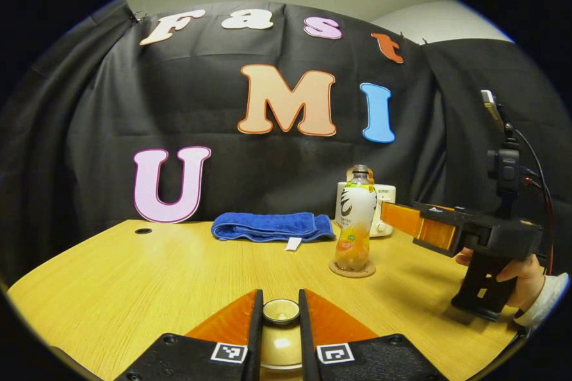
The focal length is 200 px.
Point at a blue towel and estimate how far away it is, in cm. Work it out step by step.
Position in the image: (272, 225)
Edge pixels: (211, 227), (332, 226)
Apparent span = √((332 - 211)² + (227 - 226)²) = 121 px
True span ≈ 39.2 cm
Depth = focal length × true span / apparent span = 200 × 39.2 / 121 = 64.8 cm
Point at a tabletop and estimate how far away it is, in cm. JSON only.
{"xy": [130, 282], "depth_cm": 25.4}
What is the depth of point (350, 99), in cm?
79.9
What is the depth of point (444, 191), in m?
1.01
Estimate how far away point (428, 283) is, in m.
0.28
